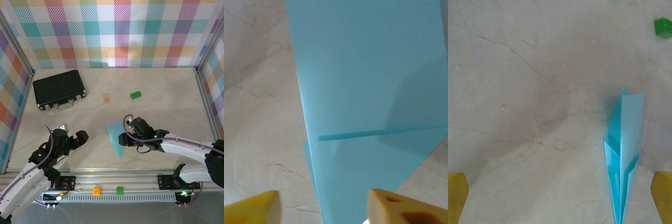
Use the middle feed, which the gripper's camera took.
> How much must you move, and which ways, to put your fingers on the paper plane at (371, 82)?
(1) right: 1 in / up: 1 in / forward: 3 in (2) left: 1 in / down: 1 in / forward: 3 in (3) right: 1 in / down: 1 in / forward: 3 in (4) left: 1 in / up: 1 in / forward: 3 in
(1)
